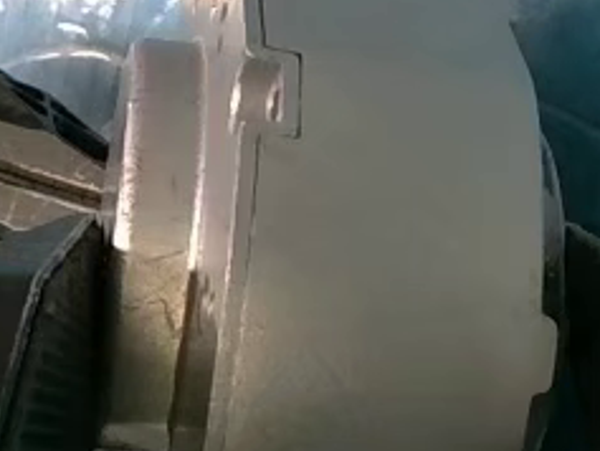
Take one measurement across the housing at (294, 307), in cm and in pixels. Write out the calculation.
True span ≈ 3.7 cm
Endpoints: (116, 297), (555, 324)
Apparent span = √((555 - 116)² + (324 - 297)²) = 440 px
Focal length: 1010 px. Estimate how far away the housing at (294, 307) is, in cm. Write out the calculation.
Depth = focal length × true span / apparent span = 1010 × 3.7 / 440 = 8.5 cm
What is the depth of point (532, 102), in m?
0.089
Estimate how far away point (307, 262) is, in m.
0.079
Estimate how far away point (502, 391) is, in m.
0.078
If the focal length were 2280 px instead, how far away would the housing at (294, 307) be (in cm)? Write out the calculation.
Depth = focal length × true span / apparent span = 2280 × 3.7 / 440 = 19.2 cm
